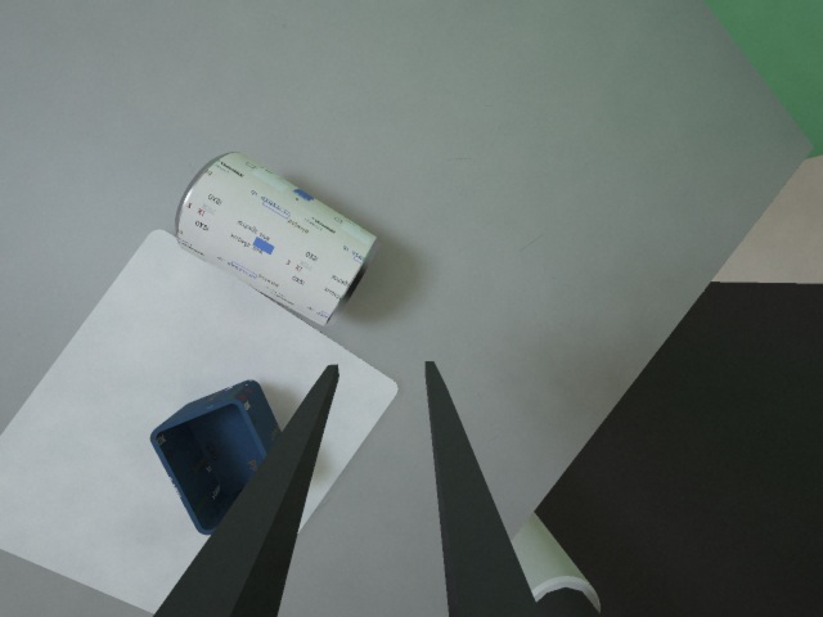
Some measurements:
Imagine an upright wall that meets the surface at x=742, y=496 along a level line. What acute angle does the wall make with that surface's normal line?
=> Around 90 degrees.
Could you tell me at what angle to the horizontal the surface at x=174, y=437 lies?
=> Around 90 degrees.
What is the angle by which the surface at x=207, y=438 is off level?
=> Around 0 degrees.
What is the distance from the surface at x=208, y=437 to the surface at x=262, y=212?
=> Around 7.4 in.
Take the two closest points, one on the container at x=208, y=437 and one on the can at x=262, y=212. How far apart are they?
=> Around 2.8 in.
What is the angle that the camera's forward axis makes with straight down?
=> Around 11 degrees.
